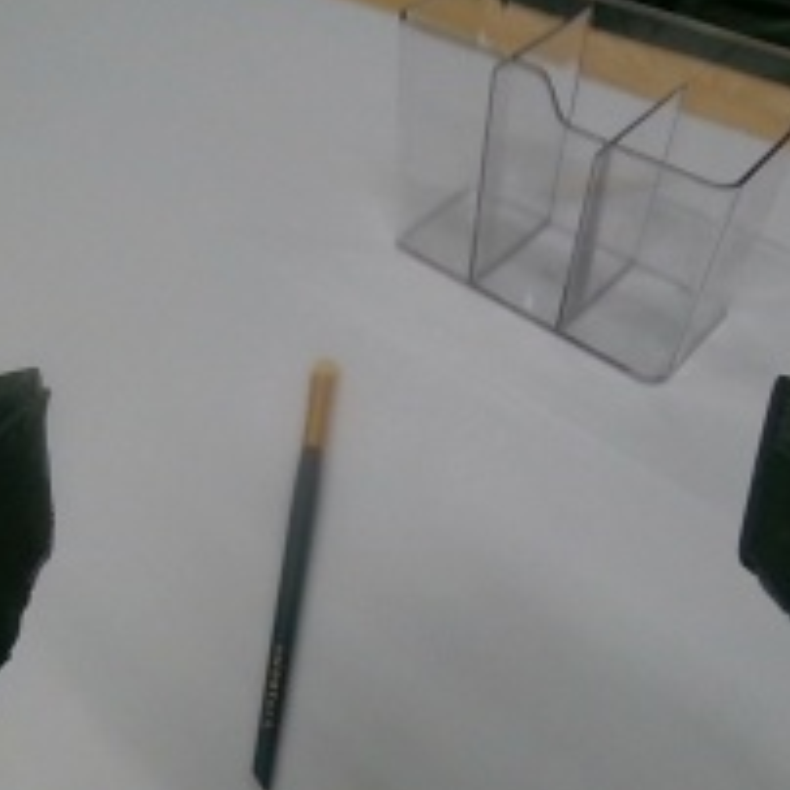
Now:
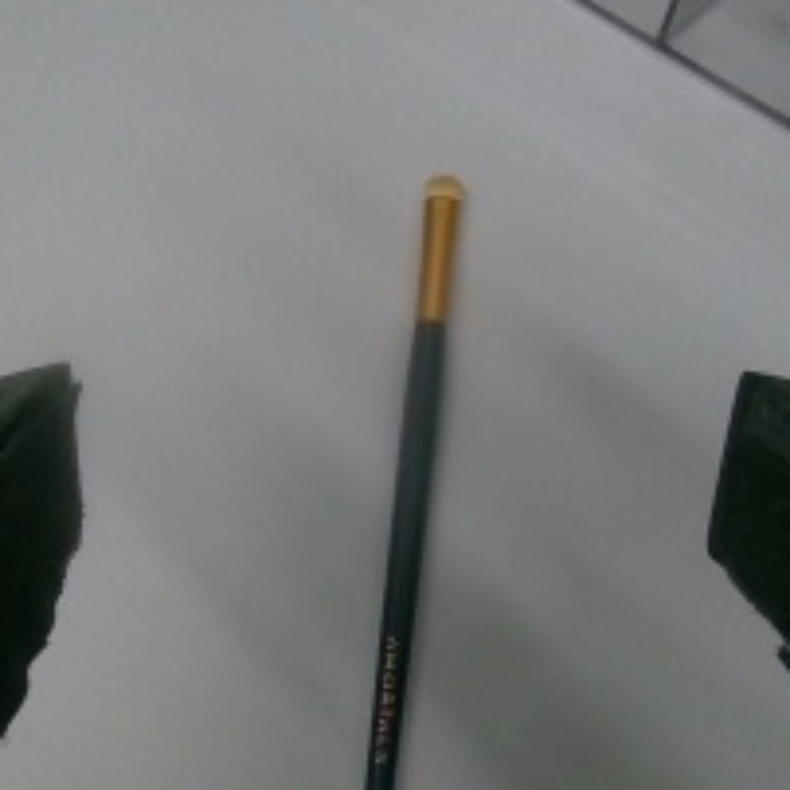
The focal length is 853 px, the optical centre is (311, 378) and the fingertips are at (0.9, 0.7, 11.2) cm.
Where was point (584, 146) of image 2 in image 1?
[422, 344]
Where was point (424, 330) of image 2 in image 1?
[307, 454]
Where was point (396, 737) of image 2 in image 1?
[280, 712]
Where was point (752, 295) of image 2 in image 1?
[532, 433]
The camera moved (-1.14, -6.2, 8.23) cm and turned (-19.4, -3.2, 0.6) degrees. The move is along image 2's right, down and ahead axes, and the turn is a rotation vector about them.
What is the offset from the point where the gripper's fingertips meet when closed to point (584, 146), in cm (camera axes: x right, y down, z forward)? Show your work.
In image 1: (422, 344)
Lens distortion: small
Corrected for the turn = (422, 344) rotated by (19.4, 3.2, -0.6) degrees = (480, 35)
Parallax in y = 35 − 146 = -111 px
Pixels from centre = 35 − 378 = -343 px
Depth = (focal length × move down − pixels from centre × move ahead) ÷ parallax = (853 × (-6.2) − (-343) × 8.23) ÷ (-111) = (-5288.6 − (-2822.89)) ÷ (-111) = -2465.71 ÷ (-111) = 22.2 cm
Right of the camera = (x − centre x) × depth ÷ focal length = (584 − 311) × 22.2 ÷ 853 = 7.1 cm
Down from the camera = (y − centre y) × depth ÷ focal length = (146 − 378) × 22.2 ÷ 853 = -6.0 cm
From the fingertips = (right, down, depth) − fingertips = (7.1, -6.0, 22.2) − (0.9, 0.7, 11.2) = (6.2, -6.7, 11.0) cm
Between the fingers? no
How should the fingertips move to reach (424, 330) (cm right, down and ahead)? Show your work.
In image 1: (307, 454)
Lens distortion: small
Corrected for the turn = (307, 454) rotated by (19.4, 3.2, -0.6) degrees = (355, 160)
Parallax in y = 160 − 330 = -170 px
Pixels from centre = 160 − 378 = -218 px
Depth = (focal length × move down − pixels from centre × move ahead) ÷ parallax = (853 × (-6.2) − (-218) × 8.23) ÷ (-170) = (-5288.6 − (-1794.14)) ÷ (-170) = -3494.46 ÷ (-170) = 20.6 cm
Right of the camera = (x − centre x) × depth ÷ focal length = (424 − 311) × 20.6 ÷ 853 = 2.7 cm
Down from the camera = (y − centre y) × depth ÷ focal length = (330 − 378) × 20.6 ÷ 853 = -1.2 cm
From the fingertips = (right, down, depth) − fingertips = (2.7, -1.2, 20.6) − (0.9, 0.7, 11.2) = (1.8, -1.9, 9.4) cm
Between the fingers? no
